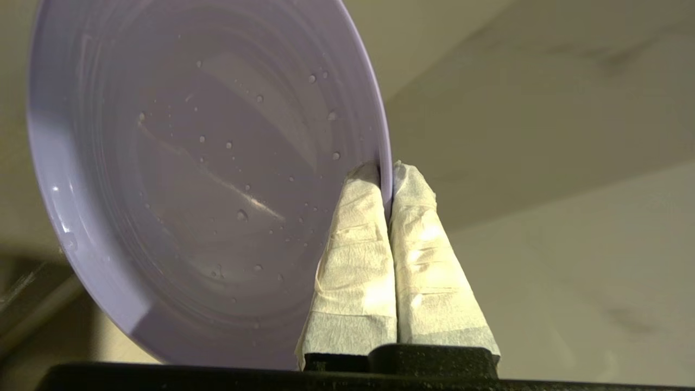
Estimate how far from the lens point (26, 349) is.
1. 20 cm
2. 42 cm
2. 42 cm
